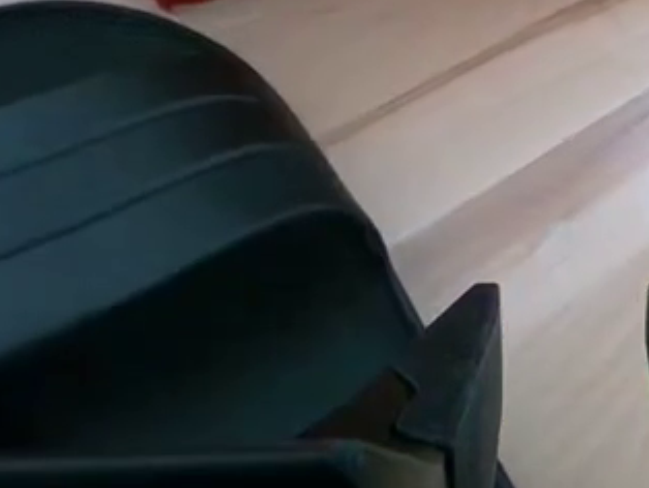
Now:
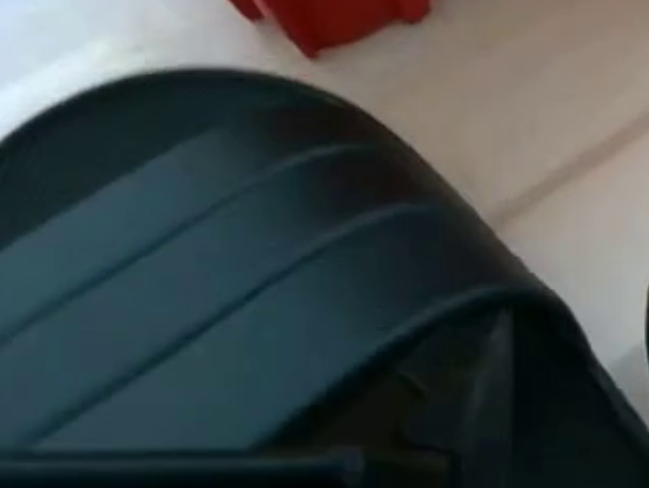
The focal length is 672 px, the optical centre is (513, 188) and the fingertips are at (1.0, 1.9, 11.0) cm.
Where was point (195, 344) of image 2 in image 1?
[86, 230]
